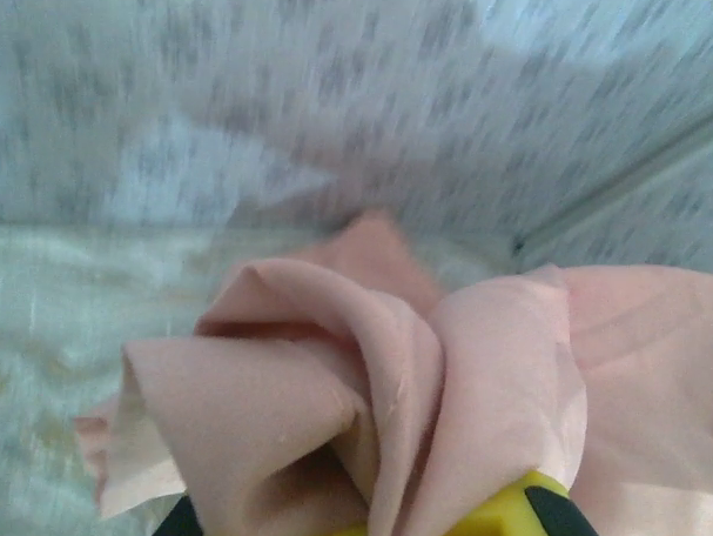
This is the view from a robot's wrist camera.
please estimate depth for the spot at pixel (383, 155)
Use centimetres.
47.0 cm
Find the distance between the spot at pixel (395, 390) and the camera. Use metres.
0.072 m
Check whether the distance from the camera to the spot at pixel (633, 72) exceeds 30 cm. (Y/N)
Y
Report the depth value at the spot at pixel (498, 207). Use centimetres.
66.2 cm
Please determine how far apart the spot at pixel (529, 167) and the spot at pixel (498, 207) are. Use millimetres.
98 mm
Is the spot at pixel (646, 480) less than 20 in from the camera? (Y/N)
Y
